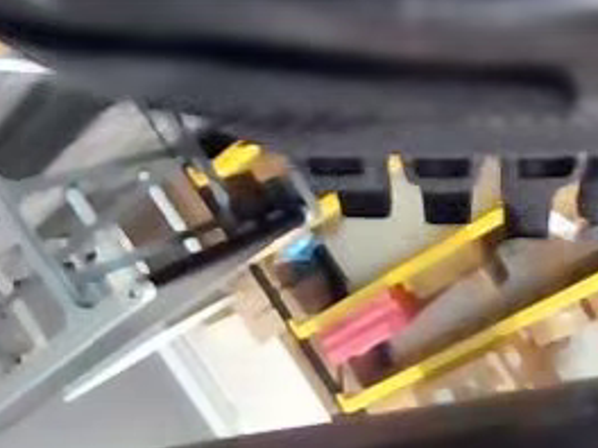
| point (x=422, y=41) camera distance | 6 centimetres |
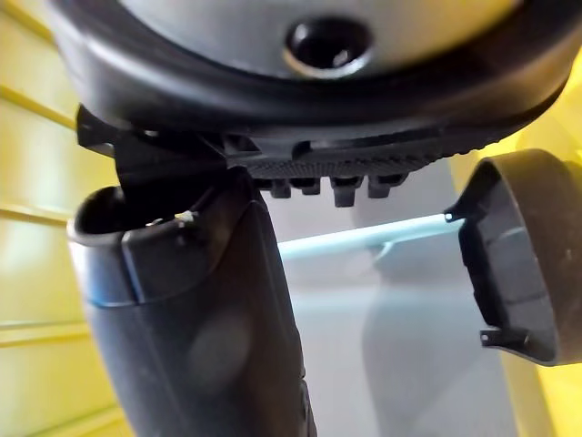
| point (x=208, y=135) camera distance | 6 centimetres |
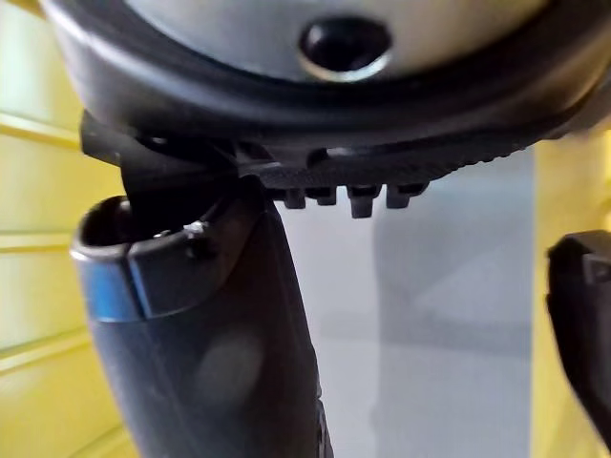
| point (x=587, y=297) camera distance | 8 centimetres |
